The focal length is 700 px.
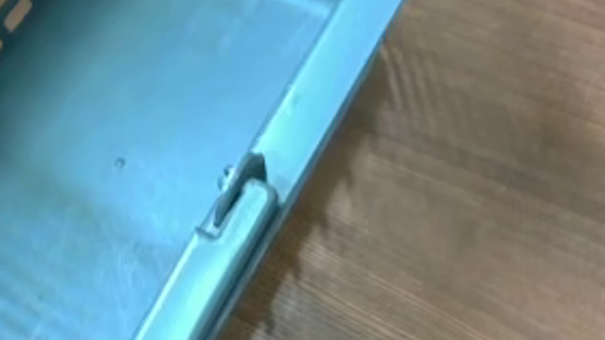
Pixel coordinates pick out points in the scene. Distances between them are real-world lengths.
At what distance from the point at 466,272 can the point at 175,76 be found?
234 millimetres

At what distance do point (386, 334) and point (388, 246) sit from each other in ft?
0.188

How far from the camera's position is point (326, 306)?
0.450 metres

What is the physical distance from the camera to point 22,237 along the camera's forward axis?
0.440 m

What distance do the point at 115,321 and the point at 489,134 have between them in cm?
28.1

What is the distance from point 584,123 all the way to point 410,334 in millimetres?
192

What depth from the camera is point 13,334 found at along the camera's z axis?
420mm

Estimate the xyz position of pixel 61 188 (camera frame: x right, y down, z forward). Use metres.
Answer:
(-0.161, 0.012, 0.453)

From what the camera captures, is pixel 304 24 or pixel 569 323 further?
pixel 304 24

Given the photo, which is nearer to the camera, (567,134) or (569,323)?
(569,323)

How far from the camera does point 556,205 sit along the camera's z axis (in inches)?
18.76

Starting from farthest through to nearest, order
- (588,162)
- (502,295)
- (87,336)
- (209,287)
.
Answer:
(588,162) → (502,295) → (87,336) → (209,287)

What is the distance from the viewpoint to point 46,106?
46.9cm

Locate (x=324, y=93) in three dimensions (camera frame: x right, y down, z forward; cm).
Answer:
(0.6, -2.3, 21.0)

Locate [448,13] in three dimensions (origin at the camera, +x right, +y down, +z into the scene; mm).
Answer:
(107, -116, 533)

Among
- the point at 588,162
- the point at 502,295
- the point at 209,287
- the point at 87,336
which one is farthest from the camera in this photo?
the point at 588,162

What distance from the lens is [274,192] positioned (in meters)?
0.194

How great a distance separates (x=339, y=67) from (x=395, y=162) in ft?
0.919

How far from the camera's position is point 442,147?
1.614ft

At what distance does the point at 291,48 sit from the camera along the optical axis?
0.493 metres

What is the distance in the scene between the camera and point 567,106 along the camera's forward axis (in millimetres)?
504

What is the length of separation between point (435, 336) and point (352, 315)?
5.3 centimetres

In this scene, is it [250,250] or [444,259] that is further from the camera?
[444,259]
